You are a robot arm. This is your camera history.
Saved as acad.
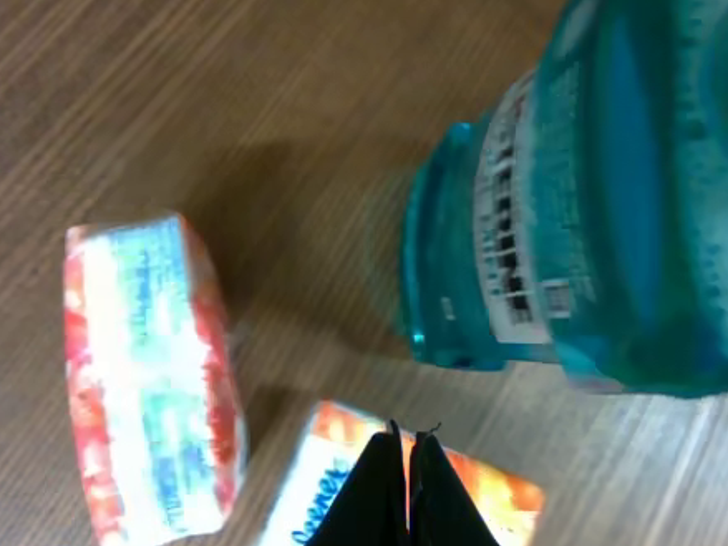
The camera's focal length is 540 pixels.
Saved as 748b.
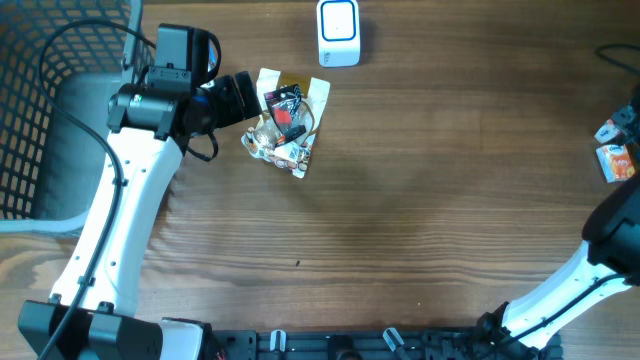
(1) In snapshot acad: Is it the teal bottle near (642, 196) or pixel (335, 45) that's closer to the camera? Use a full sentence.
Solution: Comparing how far the teal bottle near (642, 196) and pixel (335, 45) are from the camera, the nearer is the teal bottle near (642, 196).
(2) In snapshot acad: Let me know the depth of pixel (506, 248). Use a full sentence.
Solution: The camera is separated from pixel (506, 248) by 0.103 m.
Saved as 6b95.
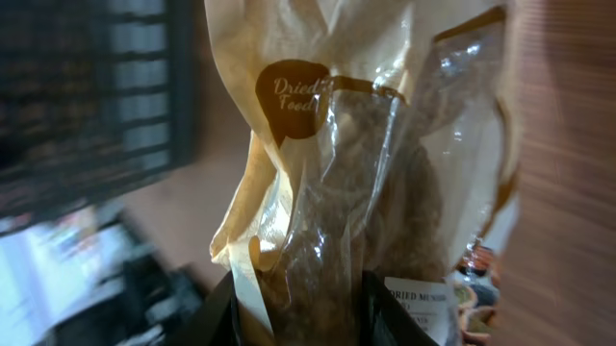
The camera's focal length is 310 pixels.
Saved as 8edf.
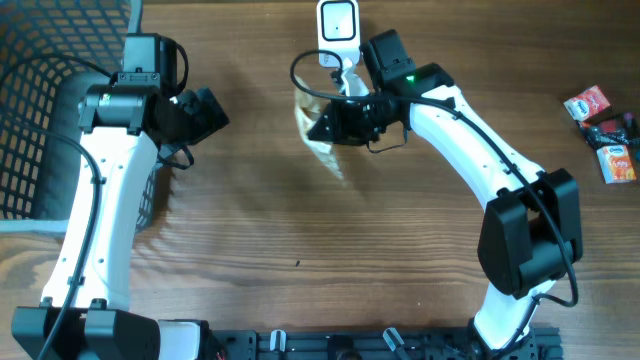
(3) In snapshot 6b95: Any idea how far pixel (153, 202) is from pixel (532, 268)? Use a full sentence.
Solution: A straight line from pixel (153, 202) to pixel (532, 268) would be 0.603 m long.
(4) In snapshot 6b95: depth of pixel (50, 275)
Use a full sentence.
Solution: Relative to the camera, pixel (50, 275) sits at a depth of 2.092 m.
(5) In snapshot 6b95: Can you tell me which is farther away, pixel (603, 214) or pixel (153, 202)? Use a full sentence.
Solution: Out of pixel (603, 214) and pixel (153, 202), the one further from the camera is pixel (153, 202).
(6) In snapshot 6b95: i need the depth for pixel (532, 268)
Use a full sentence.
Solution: The z-distance from the camera to pixel (532, 268) is 0.172 m.
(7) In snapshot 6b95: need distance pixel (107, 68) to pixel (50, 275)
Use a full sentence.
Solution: The distance from pixel (107, 68) to pixel (50, 275) is 2.486 m.
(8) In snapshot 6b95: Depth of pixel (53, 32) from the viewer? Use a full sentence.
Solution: The distance from the camera to pixel (53, 32) is 0.261 m.
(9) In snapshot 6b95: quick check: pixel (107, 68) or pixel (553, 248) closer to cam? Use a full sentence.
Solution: Looking at pixel (107, 68) and pixel (553, 248), what sits nearer the lens is pixel (553, 248).
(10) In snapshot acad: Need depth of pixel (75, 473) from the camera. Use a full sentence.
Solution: Seen from the camera, pixel (75, 473) lies at a depth of 0.168 m.
